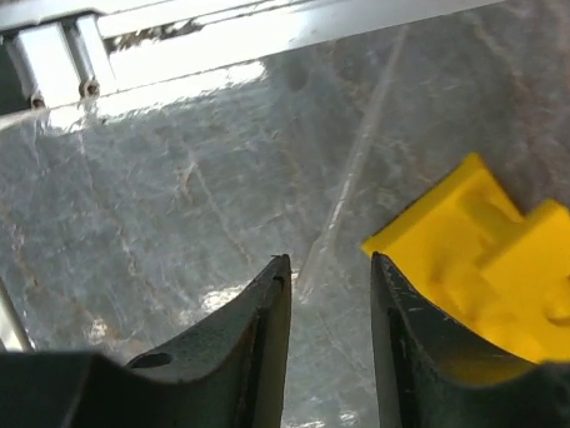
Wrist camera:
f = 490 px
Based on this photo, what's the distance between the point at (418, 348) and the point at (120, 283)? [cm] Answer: approx. 22.6 centimetres
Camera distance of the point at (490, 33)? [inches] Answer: approx. 9.3 inches
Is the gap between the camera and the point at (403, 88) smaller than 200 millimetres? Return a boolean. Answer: false
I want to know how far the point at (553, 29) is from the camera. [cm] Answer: approx. 23.4 centimetres
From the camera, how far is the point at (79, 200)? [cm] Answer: approx. 26.4 centimetres
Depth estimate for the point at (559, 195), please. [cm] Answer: approx. 25.7 centimetres
